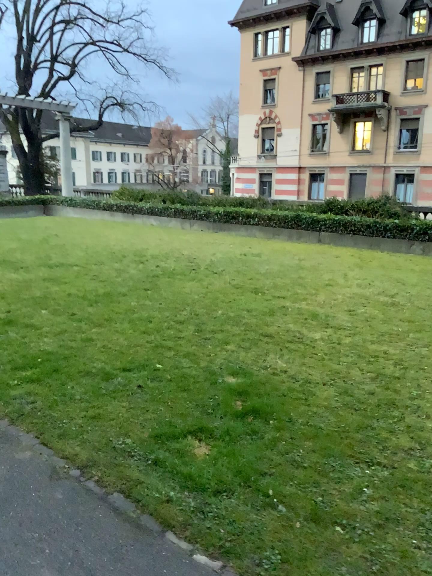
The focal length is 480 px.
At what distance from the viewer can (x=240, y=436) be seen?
9.20ft

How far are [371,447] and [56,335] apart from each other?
3.03 metres

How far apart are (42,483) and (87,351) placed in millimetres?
1822

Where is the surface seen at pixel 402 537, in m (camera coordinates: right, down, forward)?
(0.78, 1.07, 2.00)

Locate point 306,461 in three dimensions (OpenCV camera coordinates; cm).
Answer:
(49, 96, 257)

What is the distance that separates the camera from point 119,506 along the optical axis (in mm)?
2234

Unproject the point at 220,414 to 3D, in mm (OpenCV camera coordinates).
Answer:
(35, 849, 3074)

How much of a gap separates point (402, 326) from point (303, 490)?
297 centimetres

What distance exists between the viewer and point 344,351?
164 inches

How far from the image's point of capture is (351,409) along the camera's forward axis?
3.13 meters

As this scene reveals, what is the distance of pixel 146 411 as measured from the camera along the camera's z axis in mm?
3119

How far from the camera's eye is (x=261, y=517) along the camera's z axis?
2.14 meters

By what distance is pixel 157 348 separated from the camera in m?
4.24

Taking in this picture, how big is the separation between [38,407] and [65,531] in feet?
4.14

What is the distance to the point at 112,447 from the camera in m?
2.70

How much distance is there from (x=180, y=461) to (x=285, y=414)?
82 centimetres

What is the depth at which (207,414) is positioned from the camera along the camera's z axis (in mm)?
3082
